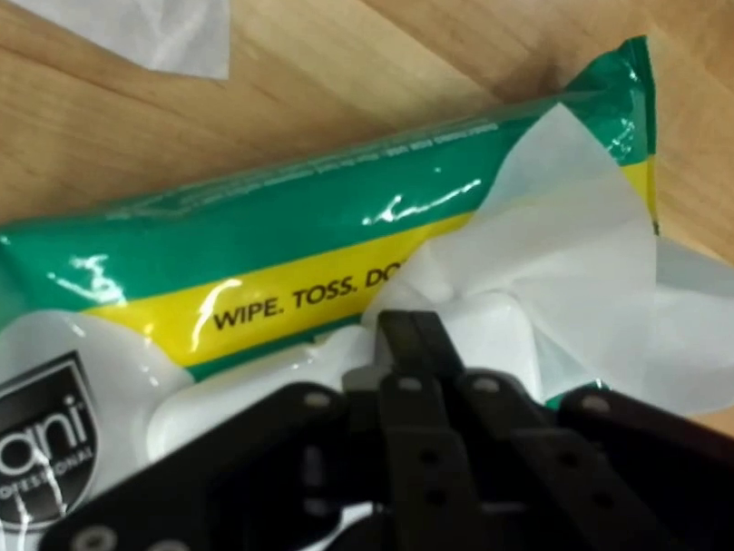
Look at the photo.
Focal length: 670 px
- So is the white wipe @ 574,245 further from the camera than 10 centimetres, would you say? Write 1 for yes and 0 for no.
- 1
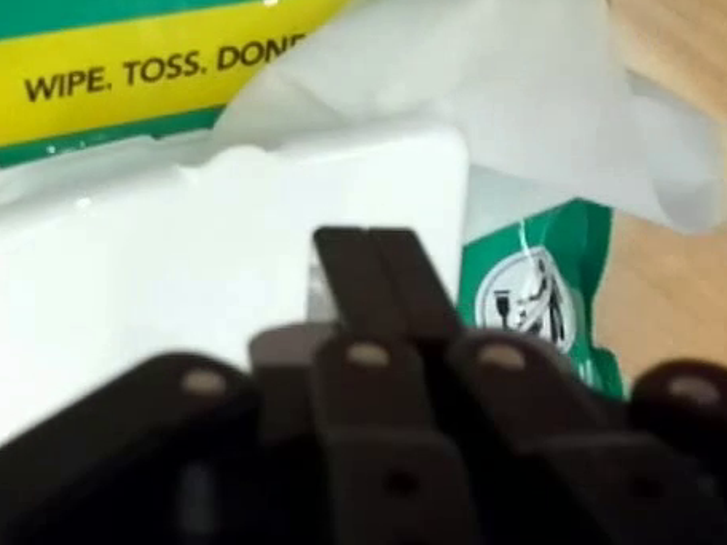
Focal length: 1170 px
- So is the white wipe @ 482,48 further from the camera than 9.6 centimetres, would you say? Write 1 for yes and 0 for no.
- 1
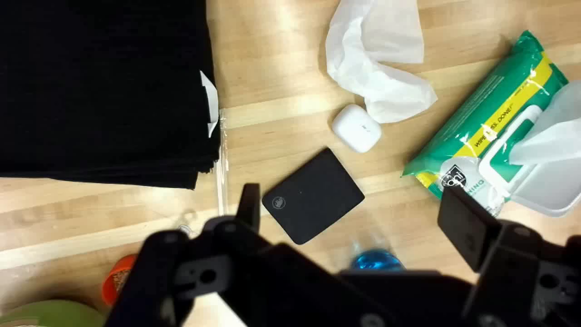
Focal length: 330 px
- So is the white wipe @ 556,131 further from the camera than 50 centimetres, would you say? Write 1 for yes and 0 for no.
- 0
